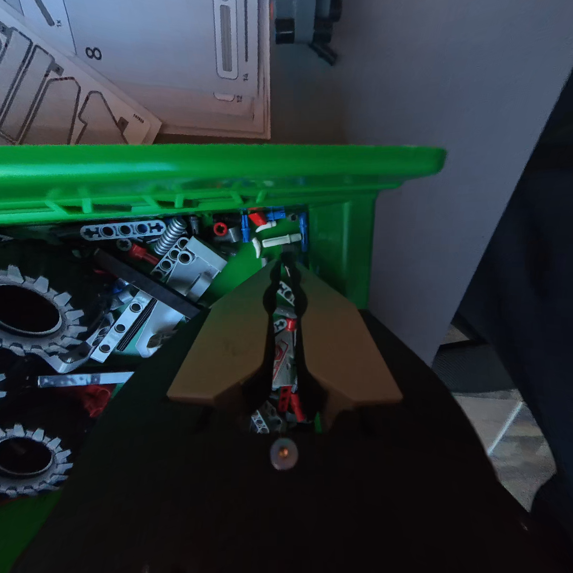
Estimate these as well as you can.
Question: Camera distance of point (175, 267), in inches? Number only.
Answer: 5.4

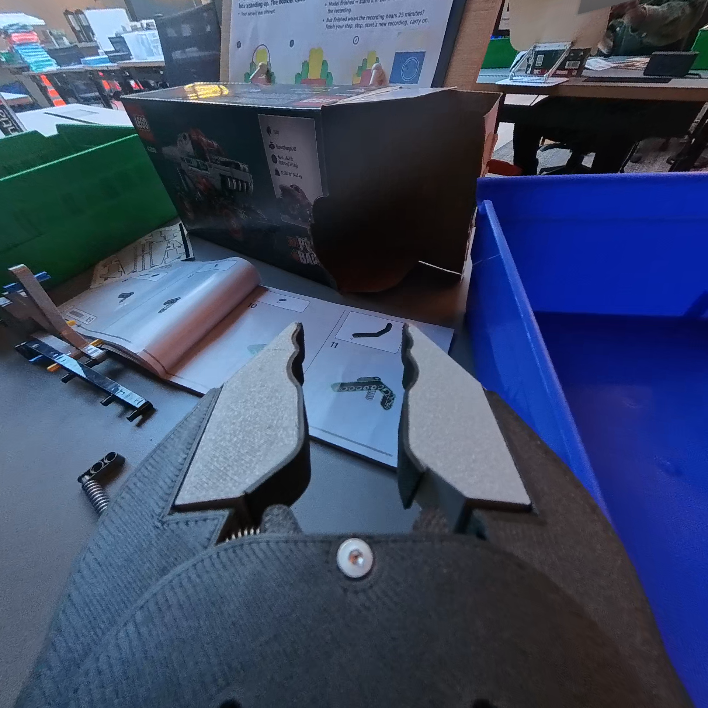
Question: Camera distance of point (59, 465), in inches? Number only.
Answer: 7.5

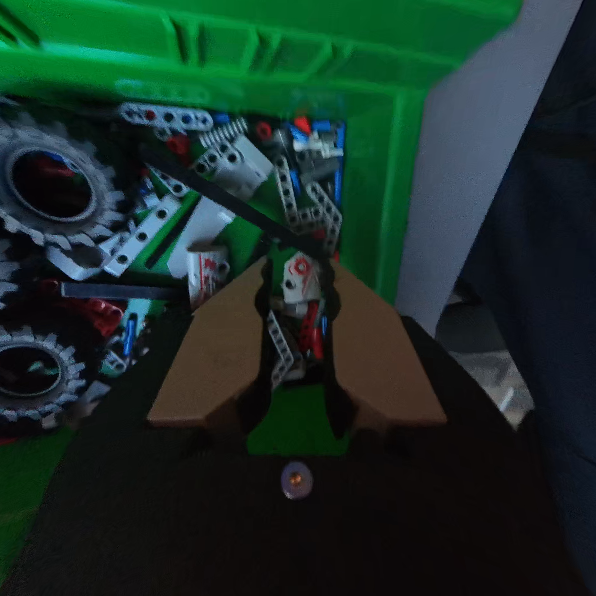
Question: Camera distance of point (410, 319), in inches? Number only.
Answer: 3.7

